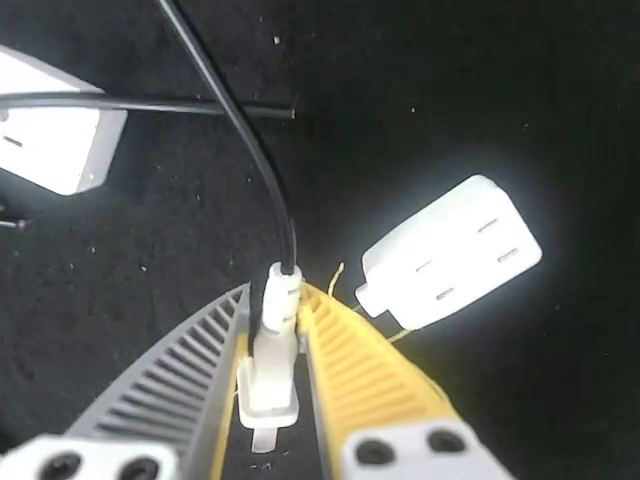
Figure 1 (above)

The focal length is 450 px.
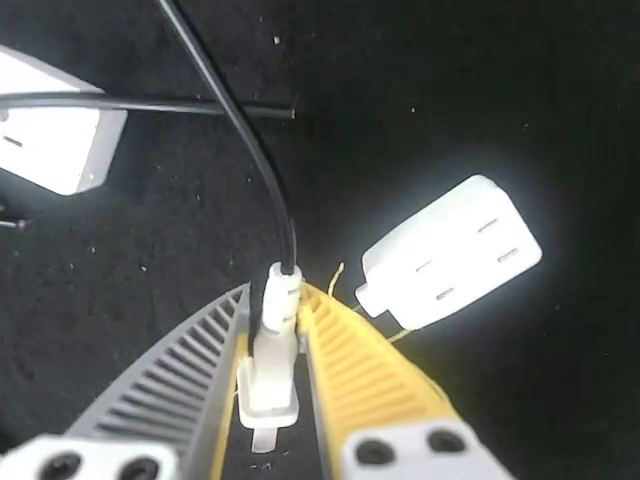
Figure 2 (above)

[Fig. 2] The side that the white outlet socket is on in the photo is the left.
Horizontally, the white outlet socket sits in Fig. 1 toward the left.
